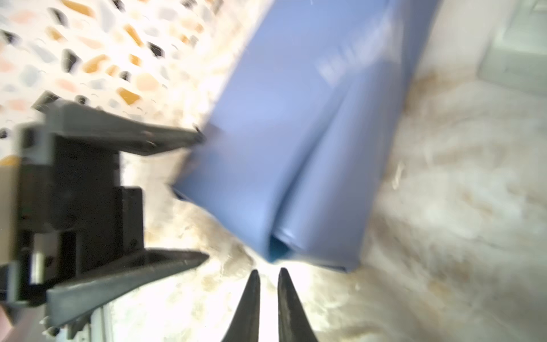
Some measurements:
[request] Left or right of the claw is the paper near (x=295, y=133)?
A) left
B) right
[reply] B
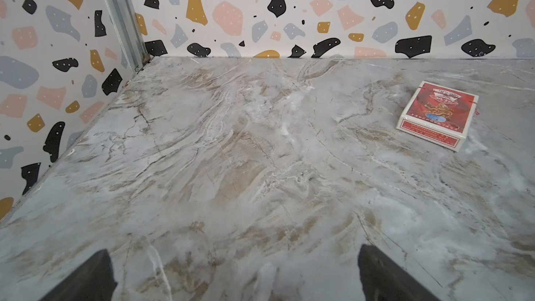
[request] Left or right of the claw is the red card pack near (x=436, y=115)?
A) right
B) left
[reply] A
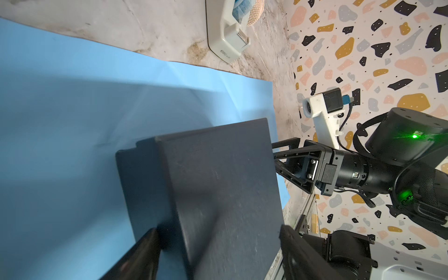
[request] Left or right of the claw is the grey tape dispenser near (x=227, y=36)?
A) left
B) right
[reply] B
